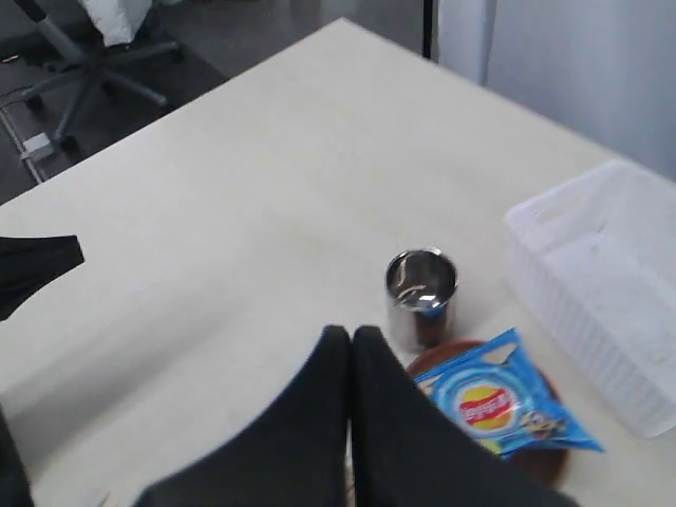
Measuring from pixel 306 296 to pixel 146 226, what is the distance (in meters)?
0.241

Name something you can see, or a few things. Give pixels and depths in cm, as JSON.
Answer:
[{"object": "office chair", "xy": [92, 59], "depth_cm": 177.6}, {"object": "cup", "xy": [421, 295], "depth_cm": 49.5}]

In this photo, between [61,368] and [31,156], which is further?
[31,156]

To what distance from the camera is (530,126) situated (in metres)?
0.692

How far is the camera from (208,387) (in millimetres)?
509

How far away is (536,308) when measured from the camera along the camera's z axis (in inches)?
20.00

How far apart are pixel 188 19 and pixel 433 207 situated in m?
2.047

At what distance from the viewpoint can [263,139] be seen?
0.742m

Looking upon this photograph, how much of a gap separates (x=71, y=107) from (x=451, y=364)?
5.837 feet

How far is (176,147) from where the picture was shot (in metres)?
0.755

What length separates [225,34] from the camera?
2.188 metres

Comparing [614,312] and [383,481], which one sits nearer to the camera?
[383,481]

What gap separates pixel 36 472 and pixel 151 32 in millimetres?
1974

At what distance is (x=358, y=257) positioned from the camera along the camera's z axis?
0.588 metres

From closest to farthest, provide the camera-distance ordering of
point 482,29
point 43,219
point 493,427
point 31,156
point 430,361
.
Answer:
point 493,427 < point 430,361 < point 43,219 < point 482,29 < point 31,156

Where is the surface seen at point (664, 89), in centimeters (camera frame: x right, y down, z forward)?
(49.7, -21.8, 79.6)

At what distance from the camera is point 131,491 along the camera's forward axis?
455mm

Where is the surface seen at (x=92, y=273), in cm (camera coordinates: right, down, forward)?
(-28.9, 4.7, 62.0)
